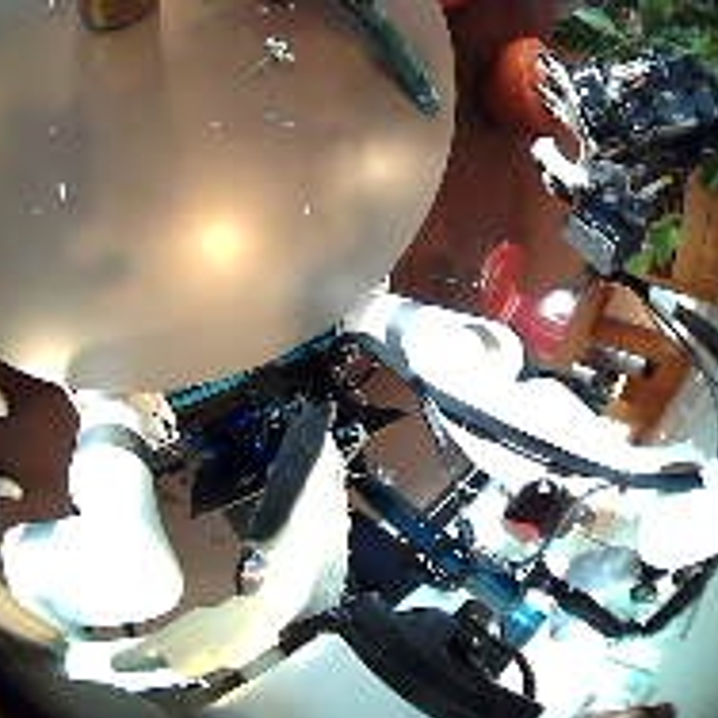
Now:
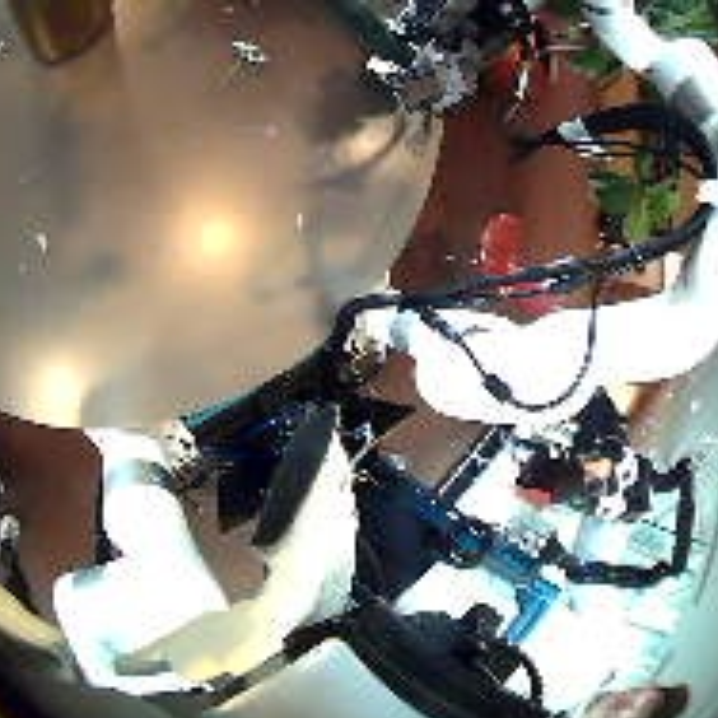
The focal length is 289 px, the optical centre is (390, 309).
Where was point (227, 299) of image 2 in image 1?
[230, 280]
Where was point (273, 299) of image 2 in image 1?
[276, 288]
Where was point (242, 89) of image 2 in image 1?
[268, 83]
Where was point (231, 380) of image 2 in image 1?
[223, 362]
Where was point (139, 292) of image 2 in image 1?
[146, 259]
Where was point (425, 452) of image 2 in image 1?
[417, 480]
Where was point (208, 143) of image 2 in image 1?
[231, 128]
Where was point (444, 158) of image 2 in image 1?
[453, 183]
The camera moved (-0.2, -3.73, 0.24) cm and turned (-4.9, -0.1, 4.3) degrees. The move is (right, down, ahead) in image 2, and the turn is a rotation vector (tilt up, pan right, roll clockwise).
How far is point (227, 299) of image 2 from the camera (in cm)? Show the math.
Match in image 1: (230, 280)
Lens distortion: too large to triangulate
Depth ≈ 32.0 cm
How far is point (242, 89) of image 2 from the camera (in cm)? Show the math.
Match in image 1: (268, 83)
Lens distortion: too large to triangulate
Depth ≈ 25.3 cm
